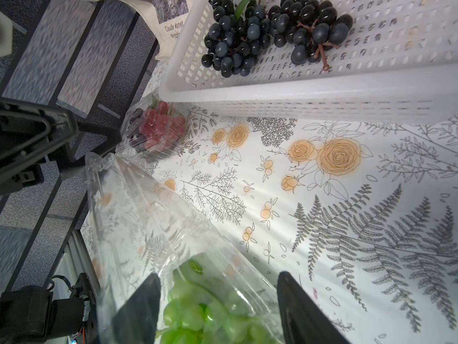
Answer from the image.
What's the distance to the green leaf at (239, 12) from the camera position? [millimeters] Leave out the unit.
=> 288
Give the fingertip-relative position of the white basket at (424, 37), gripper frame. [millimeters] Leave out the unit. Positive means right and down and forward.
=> [+200, -115, +160]
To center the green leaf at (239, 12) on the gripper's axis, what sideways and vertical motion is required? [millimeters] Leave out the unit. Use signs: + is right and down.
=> [+33, -160]
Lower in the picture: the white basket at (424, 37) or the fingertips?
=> the fingertips
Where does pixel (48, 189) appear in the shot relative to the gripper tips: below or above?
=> above
